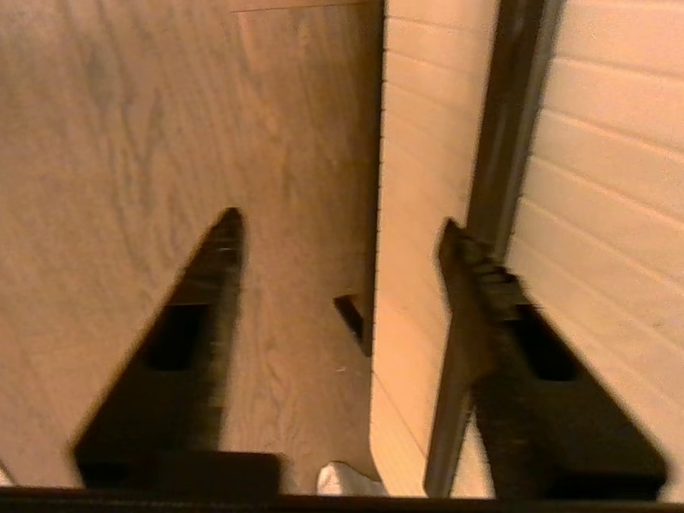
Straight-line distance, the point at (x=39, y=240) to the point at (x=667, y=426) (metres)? 0.435
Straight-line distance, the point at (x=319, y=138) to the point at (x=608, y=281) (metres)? 0.291
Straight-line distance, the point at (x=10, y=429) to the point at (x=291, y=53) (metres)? 0.490
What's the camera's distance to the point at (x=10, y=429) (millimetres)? 469
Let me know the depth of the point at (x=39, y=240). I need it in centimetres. 37.4
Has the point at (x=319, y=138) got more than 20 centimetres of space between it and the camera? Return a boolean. true
